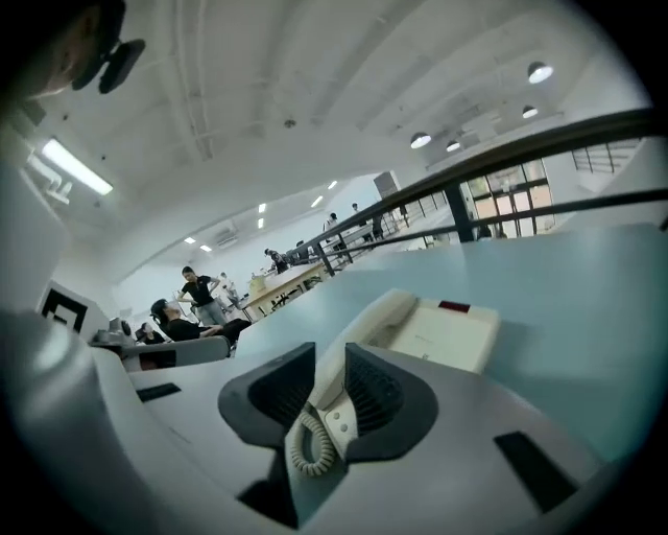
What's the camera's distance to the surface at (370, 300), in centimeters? 44 centimeters.
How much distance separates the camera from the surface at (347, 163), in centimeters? It's roughly 376 centimeters from the lens.
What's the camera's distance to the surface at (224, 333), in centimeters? Looks like 145 centimeters.
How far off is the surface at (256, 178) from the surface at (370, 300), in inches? My estimate is 138 inches.
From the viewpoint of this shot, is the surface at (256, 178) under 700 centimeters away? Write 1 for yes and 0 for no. 1
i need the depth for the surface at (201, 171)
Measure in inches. 88 inches.
